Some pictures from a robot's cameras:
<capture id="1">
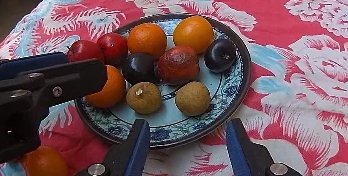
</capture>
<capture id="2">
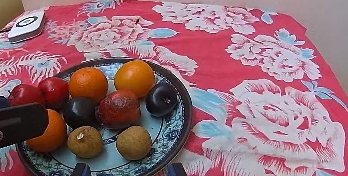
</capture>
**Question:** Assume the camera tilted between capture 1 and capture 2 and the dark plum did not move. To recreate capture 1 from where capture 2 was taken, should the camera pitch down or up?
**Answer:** down

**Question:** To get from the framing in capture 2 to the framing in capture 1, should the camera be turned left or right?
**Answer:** left

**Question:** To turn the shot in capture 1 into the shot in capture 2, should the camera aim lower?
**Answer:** no

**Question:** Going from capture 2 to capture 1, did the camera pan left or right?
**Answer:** left

